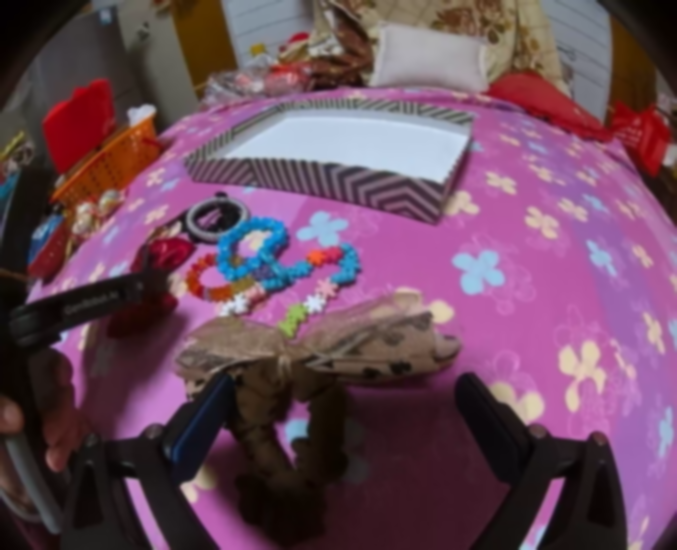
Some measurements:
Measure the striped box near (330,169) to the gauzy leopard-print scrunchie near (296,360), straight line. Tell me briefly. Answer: Approximately 14.9 cm.
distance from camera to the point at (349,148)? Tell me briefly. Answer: About 27.1 cm from the camera.
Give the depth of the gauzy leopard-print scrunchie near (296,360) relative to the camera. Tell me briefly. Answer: I'd estimate 10.0 cm.
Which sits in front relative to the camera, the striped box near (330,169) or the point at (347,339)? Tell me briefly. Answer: Going with the point at (347,339).
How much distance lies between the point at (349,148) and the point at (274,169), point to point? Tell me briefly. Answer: Looks like 11.1 cm.
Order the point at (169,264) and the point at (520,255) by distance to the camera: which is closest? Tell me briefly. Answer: The point at (520,255) is closer to the camera.
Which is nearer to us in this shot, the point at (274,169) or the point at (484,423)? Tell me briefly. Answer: I'd say the point at (484,423).
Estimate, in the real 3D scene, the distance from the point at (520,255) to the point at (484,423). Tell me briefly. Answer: The distance is about 13.6 cm.
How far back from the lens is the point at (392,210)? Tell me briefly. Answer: Depth: 18.9 cm.
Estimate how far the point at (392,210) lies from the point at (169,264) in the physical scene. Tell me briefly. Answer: 19.0 cm
